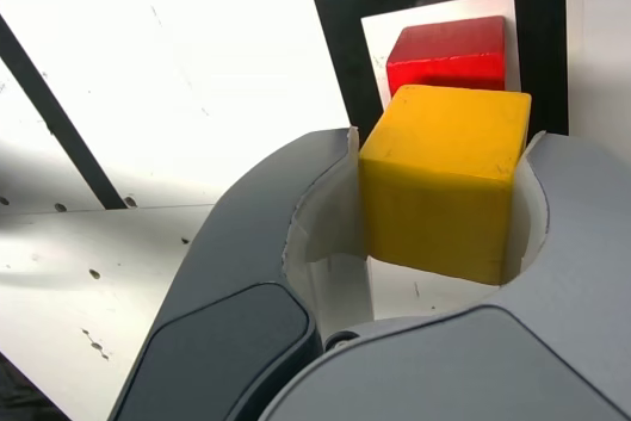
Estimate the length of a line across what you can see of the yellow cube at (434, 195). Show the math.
Actual size ≈ 5.4 cm
Edges: (423, 270), (452, 87)
Size in pixels = √((452 − 423)² + (270 − 87)²) = 185 px
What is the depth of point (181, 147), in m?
0.26
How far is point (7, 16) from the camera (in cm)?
23.9
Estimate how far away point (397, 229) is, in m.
0.12
